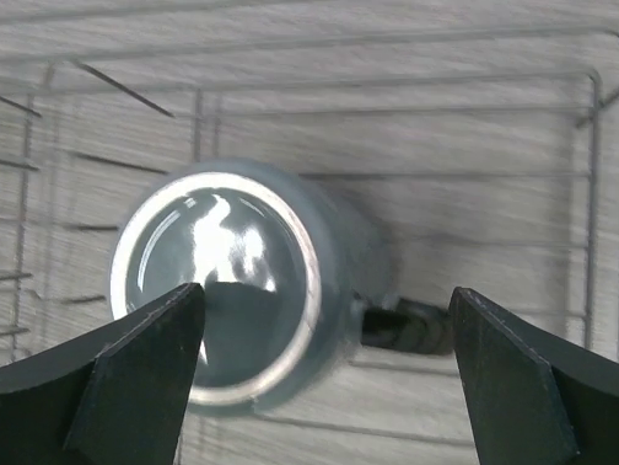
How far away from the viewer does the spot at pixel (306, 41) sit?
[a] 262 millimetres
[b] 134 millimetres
[a]
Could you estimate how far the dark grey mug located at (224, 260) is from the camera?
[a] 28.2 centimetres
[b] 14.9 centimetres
[b]
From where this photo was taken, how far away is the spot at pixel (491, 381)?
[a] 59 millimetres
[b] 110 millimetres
[b]
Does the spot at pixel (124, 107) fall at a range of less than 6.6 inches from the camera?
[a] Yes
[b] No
[b]
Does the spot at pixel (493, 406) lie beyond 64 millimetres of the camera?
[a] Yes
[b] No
[a]
